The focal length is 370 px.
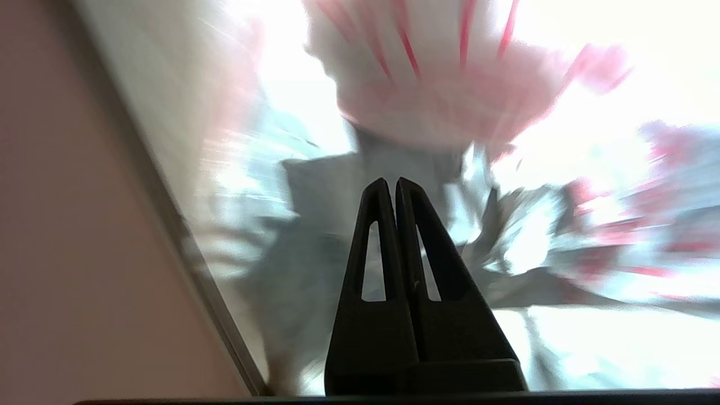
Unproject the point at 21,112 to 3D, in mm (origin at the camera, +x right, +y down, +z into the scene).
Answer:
(-361, -101, 390)

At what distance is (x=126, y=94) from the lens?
503 millimetres

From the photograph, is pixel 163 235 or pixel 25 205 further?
pixel 163 235

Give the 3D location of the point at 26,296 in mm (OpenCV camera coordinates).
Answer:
(-328, 89, 360)

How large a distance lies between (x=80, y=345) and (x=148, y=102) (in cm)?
31.4

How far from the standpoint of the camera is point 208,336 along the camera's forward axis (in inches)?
22.81

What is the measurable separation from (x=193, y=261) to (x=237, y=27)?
0.349 metres

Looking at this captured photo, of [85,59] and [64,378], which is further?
[85,59]

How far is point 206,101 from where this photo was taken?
0.479 meters

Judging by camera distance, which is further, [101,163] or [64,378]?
[101,163]

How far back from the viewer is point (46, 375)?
0.363 metres

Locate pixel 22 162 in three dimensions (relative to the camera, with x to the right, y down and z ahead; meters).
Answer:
(-0.351, -0.046, 0.380)

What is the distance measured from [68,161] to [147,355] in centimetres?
25.8

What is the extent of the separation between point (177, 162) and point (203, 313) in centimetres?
24.0

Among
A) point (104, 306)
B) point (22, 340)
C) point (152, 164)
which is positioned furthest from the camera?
point (152, 164)

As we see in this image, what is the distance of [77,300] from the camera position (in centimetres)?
40.3

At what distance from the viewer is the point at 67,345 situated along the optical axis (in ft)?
1.265

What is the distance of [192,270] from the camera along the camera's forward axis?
0.566 metres

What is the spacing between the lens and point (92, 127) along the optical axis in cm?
45.9

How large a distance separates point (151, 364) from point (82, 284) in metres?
0.138

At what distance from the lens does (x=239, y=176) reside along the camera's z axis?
0.513 meters

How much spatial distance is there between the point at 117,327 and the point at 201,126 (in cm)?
27.4

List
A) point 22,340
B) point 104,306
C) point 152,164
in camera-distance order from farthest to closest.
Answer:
point 152,164, point 104,306, point 22,340
